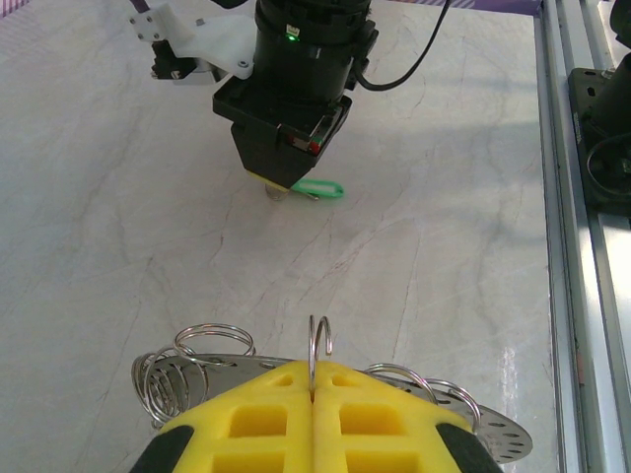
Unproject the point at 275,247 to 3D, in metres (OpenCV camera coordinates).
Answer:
(-0.026, 0.008, 0.291)

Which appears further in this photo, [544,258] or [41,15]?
[41,15]

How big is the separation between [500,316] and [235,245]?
192mm

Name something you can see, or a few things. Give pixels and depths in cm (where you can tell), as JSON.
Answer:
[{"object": "keyring", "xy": [199, 361]}, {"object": "table", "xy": [118, 246], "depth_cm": 29.6}]

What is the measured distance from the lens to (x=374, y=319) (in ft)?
0.83

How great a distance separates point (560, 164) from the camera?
0.34m

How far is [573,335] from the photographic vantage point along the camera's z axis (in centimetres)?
24.5

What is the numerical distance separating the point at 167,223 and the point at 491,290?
0.25 metres

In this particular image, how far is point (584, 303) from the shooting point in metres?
0.26

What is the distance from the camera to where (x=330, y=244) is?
29.1 centimetres

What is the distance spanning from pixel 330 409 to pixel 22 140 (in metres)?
0.44

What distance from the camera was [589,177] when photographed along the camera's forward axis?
1.019ft

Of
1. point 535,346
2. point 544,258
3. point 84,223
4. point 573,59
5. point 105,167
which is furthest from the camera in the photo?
point 573,59

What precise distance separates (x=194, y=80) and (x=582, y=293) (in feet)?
0.96

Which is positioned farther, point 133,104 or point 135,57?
point 135,57

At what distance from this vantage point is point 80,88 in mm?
429

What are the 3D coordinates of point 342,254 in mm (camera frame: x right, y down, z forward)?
(24, 12, 285)

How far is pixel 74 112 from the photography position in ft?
1.32
